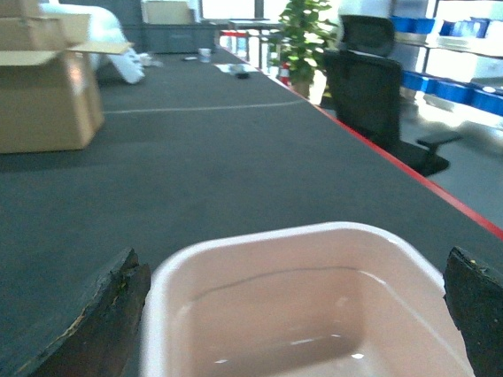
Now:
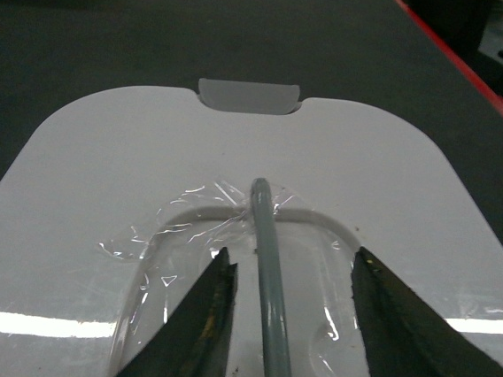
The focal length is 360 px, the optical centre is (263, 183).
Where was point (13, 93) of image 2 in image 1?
[40, 252]
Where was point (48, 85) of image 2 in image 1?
[68, 239]
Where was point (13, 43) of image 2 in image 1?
[25, 207]
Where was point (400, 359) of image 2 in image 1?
on the gripper
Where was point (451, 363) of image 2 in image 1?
on the gripper
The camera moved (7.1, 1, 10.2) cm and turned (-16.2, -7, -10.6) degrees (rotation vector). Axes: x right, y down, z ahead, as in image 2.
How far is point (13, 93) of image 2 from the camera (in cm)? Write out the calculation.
In image 1: (40, 252)
Lens distortion: small
Without the rotation = (40, 252) rotated by (16.2, 7, 10.6) degrees = (97, 113)
Parallax in x = 97 − 13 = 84 px
Pixels from centre = 97 − 263 = -166 px
Depth = (focal length × move right − pixels from centre × move ahead) / parallax = (360 × 7.1 − (-166) × 10.2) / 84 = (2556 − (-1693.2)) / 84 = 4249.2 / 84 = 50.6 cm
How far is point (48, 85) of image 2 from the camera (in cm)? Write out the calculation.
In image 1: (68, 239)
Lens distortion: small
Without the rotation = (68, 239) rotated by (16.2, 7, 10.6) degrees = (123, 105)
Parallax in x = 123 − 48 = 75 px
Pixels from centre = 123 − 263 = -140 px
Depth = (focal length × move right − pixels from centre × move ahead) / parallax = (360 × 7.1 − (-140) × 10.2) / 75 = (2556 − (-1428)) / 75 = 3984 / 75 = 53.1 cm
